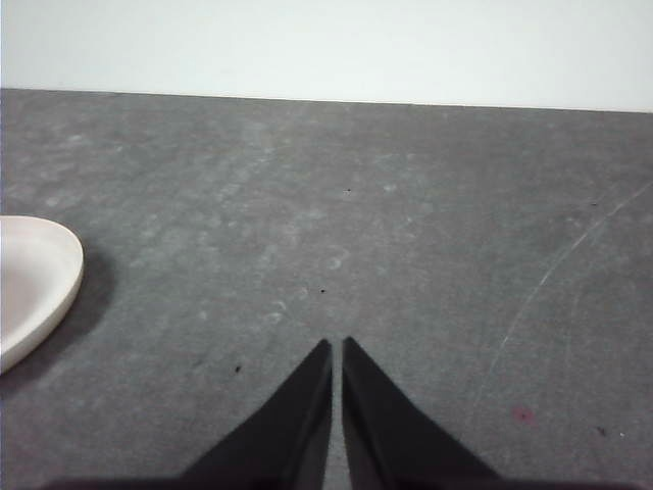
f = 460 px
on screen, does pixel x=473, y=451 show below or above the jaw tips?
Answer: below
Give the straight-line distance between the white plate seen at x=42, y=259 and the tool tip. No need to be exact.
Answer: 348 millimetres
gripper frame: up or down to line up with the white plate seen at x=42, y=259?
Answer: down
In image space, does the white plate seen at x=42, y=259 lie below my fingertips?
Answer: no
